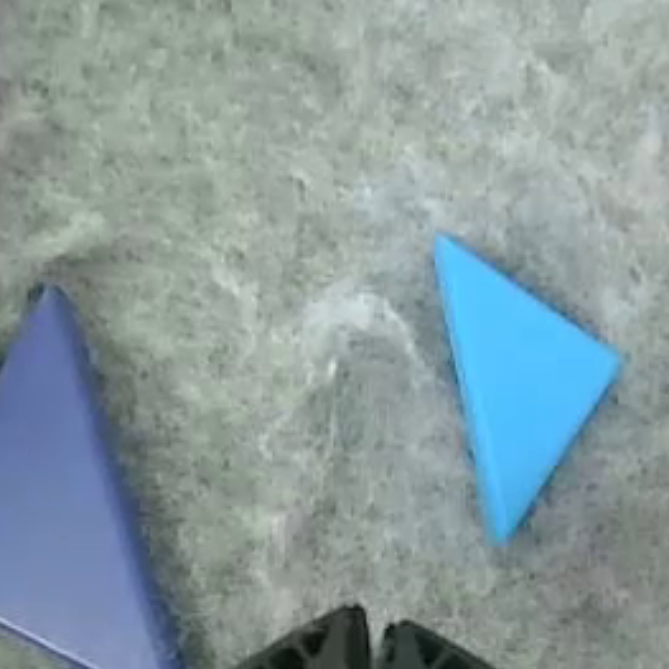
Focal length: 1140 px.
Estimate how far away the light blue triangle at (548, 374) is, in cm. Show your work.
True span ≈ 2.4 cm
Endpoints: (462, 391), (617, 361)
Apparent span = √((617 − 462)² + (391 − 361)²) = 158 px
Distance from the camera = focal length × true span / apparent span = 1140 × 2.4 / 158 = 17.3 cm
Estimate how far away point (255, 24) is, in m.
0.184
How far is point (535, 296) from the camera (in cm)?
18.3
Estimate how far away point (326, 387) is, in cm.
18.0
